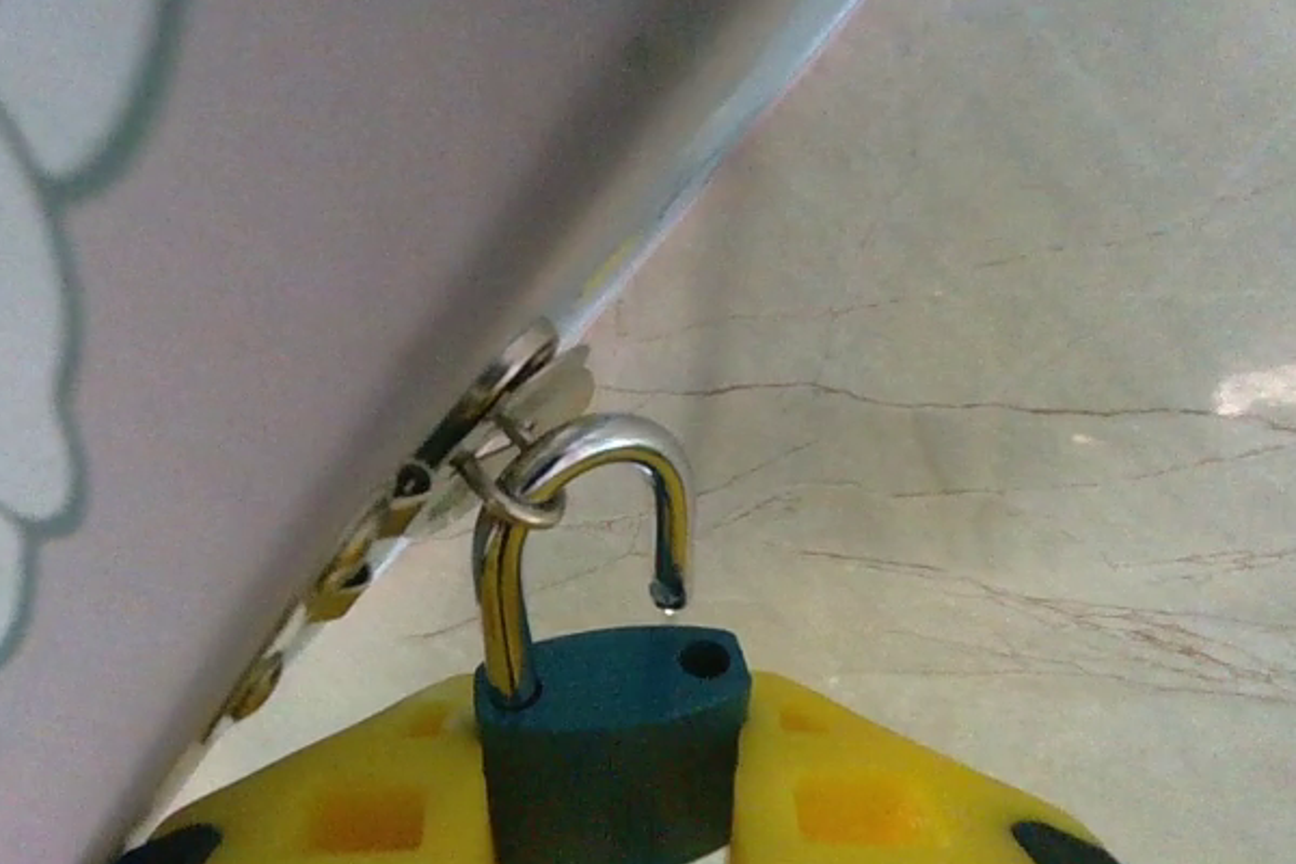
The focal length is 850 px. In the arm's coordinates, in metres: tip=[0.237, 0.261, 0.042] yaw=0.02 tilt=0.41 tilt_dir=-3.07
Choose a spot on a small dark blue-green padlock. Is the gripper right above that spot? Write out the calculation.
Small dark blue-green padlock: at (610, 744)
Going straight down, the gripper lands at: (697, 564)
Gap right in the picture ≈ 0.006 m, after correcting for the viewing angle (in raw pixels, the point is left of the landing spot)
Gap up in the picture ≈ 0.015 m, after correcting for the viewing angle (in raw pixels, the point is below the landing spot)
Picture right, in the arm's axes = (cos(yaw), sin(yaw)) = (cos(0.02), sin(0.02)) = (1.000, 0.020)
Picture up, in the arm's axes = (-sin(yaw), cos(yaw)) = (-0.020, 1.000)
Move = gap right × picture right + gap up × picture up = 0.006 × (1.000, 0.020) + 0.015 × (-0.020, 1.000) = (0.006, 0.015) m
New position = tip + move = (0.237, 0.261) + (0.006, 0.015) = (0.243, 0.276) m
Distance to move = √(0.006² + 0.015²) = 0.016 m
Lined up (within 0.02 m)? 0.016 < 0.02, so yes
